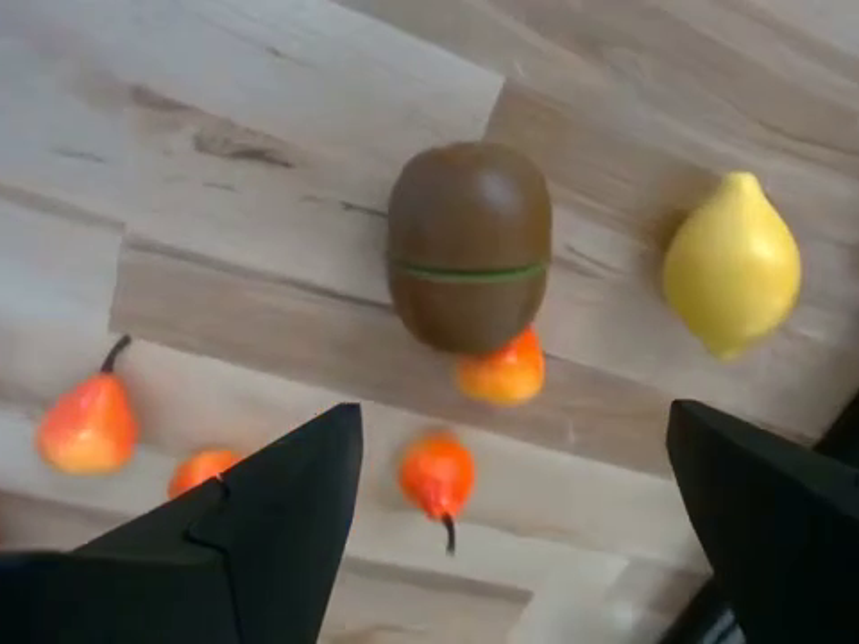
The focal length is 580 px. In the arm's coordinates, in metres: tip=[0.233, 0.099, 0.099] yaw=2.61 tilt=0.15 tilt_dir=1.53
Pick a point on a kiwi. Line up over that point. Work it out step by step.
Kiwi: pixel (471, 245)
Where the gripper would land: (491, 273)
Gap right in the picture ≈ -0.005 m
Gap up in the picture ≈ 0.007 m
Picture right, in the arm's axes = (cos(yaw), sin(yaw)) = (cos(2.61), sin(2.61)) = (-0.862, 0.507)
Picture up, in the arm's axes = (-sin(yaw), cos(yaw)) = (-0.507, -0.862)
Move = gap right · picture right + gap up · picture up = -0.005 · (-0.862, 0.507) + 0.007 · (-0.507, -0.862) = (0.001, -0.009) m
New position = tip + move = (0.233, 0.099) + (0.001, -0.009) = (0.234, 0.090) m
Distance to move = √(0.001² + (-0.009)²) = 0.009 m
Lined up before moving (within 0.02 m)? 0.009 < 0.02, so yes
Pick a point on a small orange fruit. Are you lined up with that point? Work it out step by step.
Small orange fruit: pixel (501, 372)
Where the gripper would land: (491, 273)
Gap right in the picture ≈ 0.006 m
Gap up in the picture ≈ -0.044 m
Picture right, in the arm's axes = (cos(yaw), sin(yaw)) = (cos(2.61), sin(2.61)) = (-0.862, 0.507)
Picture up, in the arm's axes = (-sin(yaw), cos(yaw)) = (-0.507, -0.862)
Move = gap right · picture right + gap up · picture up = 0.006 · (-0.862, 0.507) + (-0.044) · (-0.507, -0.862) = (0.017, 0.041) m
New position = tip + move = (0.233, 0.099) + (0.017, 0.041) = (0.250, 0.140) m
Distance to move = √(0.017² + 0.041²) = 0.044 m
Lined up (within 0.02 m)? 0.044 ≥ 0.02, so no
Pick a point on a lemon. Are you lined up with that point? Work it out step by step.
Lemon: pixel (732, 263)
Where the gripper would land: (491, 273)
Gap right in the picture ≈ 0.081 m
Gap up in the picture ≈ -0.005 m
Picture right, in the arm's axes = (cos(yaw), sin(yaw)) = (cos(2.61), sin(2.61)) = (-0.862, 0.507)
Picture up, in the arm's axes = (-sin(yaw), cos(yaw)) = (-0.507, -0.862)
Move = gap right · picture right + gap up · picture up = 0.081 · (-0.862, 0.507) + (-0.005) · (-0.507, -0.862) = (-0.067, 0.045) m
New position = tip + move = (0.233, 0.099) + (-0.067, 0.045) = (0.166, 0.144) m
Distance to move = √((-0.067)² + 0.045²) = 0.081 m
Lined up (within 0.02 m)? 0.081 ≥ 0.02, so no
